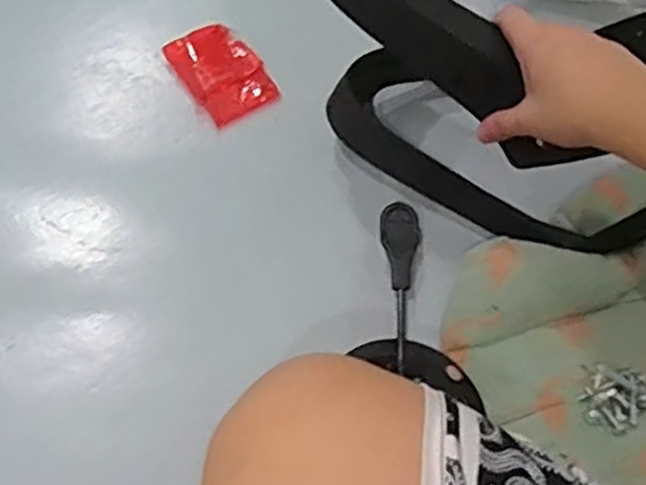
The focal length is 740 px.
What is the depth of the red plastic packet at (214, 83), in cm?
70.2
